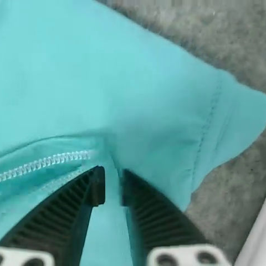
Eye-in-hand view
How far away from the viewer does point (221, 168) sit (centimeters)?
Close to 16.4 cm.

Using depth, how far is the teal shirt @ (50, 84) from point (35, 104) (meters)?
Around 0.014 m, point to point.

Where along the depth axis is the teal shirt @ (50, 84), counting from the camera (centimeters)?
Estimated at 12.6 cm.

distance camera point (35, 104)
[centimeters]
Around 12.7 cm.

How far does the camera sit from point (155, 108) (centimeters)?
That's 13.3 cm.

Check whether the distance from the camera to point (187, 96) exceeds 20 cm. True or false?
false

